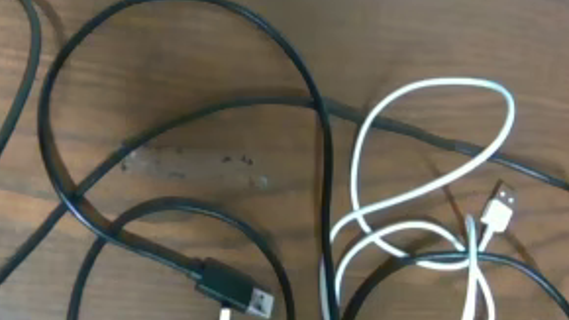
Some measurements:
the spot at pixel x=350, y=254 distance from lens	34.4 cm
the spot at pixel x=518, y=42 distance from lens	42.4 cm
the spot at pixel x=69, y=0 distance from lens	31.3 cm
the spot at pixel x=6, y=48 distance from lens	29.5 cm
